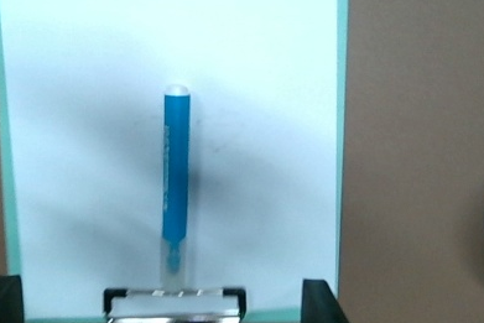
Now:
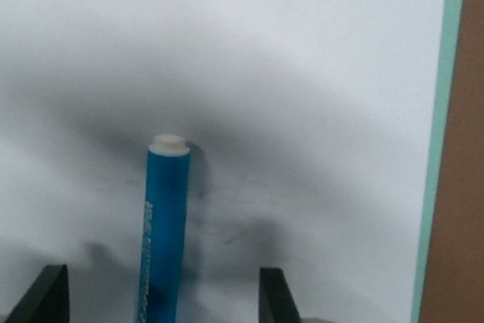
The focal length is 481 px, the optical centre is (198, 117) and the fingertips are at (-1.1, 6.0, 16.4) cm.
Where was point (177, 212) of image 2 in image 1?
[184, 132]
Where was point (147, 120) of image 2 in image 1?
[163, 76]
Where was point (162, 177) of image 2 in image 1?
[174, 109]
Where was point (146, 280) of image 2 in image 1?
[167, 174]
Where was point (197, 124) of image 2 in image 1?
[193, 77]
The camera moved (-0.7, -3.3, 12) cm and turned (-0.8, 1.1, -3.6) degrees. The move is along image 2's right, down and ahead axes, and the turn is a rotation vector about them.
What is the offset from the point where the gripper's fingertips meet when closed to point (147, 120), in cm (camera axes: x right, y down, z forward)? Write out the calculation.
Same point in image 1: (163, 76)
Lens distortion: small
Without the rotation = (163, 76) rotated by (0.8, -1.1, 3.6) degrees = (157, 67)
Shift in y = 67 − 120 = -53 px
Pixels from centre = 67 − 117 = -50 px
Depth = (focal length × move down − pixels from centre × move ahead) ÷ shift = (481 × (-3.3) − (-50) × 12) ÷ (-53) = (-1587.3 − (-600)) ÷ (-53) = -987.3 ÷ (-53) = 18.6 cm
Right of the camera = (x − centre x) × depth ÷ focal length = (147 − 198) × 18.6 ÷ 481 = -2.0 cm
Down from the camera = (y − centre y) × depth ÷ focal length = (120 − 117) × 18.6 ÷ 481 = 0.1 cm
From the fingertips = (right, down, depth) − fingertips = (-2.0, 0.1, 18.6) − (-1.1, 6.0, 16.4) = (-0.9, -5.9, 2.2) cm
Between the fingers? no
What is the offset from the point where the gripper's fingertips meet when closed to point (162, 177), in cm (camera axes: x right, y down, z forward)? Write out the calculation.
Same point in image 1: (174, 109)
Lens distortion: small
Without the rotation = (174, 109) rotated by (0.8, -1.1, 3.6) degrees = (165, 100)
Shift in y = 100 − 177 = -77 px
Pixels from centre = 100 − 117 = -17 px
Depth = (focal length × move down − pixels from centre × move ahead) ÷ shift = (481 × (-3.3) − (-17) × 12) ÷ (-77) = (-1587.3 − (-204)) ÷ (-77) = -1383.3 ÷ (-77) = 18.0 cm
Right of the camera = (x − centre x) × depth ÷ focal length = (162 − 198) × 18.0 ÷ 481 = -1.3 cm
Down from the camera = (y − centre y) × depth ÷ focal length = (177 − 117) × 18.0 ÷ 481 = 2.2 cm
From the fingertips = (right, down, depth) − fingertips = (-1.3, 2.2, 18.0) − (-1.1, 6.0, 16.4) = (-0.2, -3.8, 1.6) cm
Between the fingers? no
